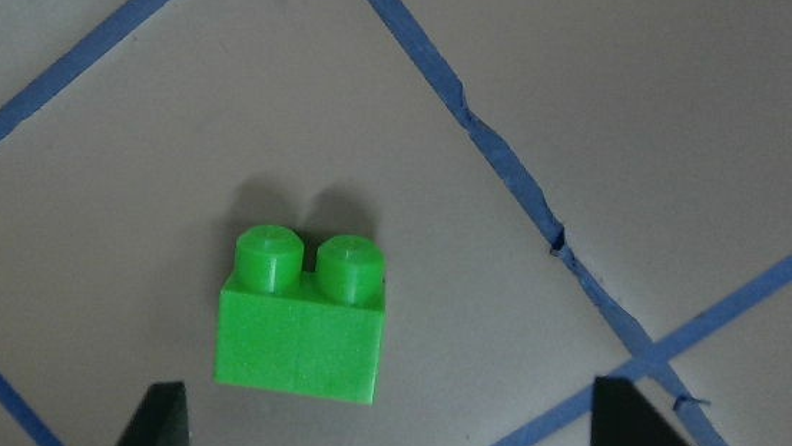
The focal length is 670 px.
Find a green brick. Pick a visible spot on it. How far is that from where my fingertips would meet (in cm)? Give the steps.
Where the fingertips would meet: at (386, 398), depth ≈ 16.0 cm
Green brick: at (300, 331), depth ≈ 24.8 cm
Ahead = object depth − fingertip depth = 24.8 − 16.0 = 8.8 cm
Right of the fingertips ≈ -2.5 cm
Down from the fingertips ≈ 0.7 cm
Straight-line distance = √(ahead² + right² + down²) = √(8.8² + (-2.5)² + 0.7²) = 9.2 cm
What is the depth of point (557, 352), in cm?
27.8
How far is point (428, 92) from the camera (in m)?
0.260
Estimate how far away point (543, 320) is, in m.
0.275
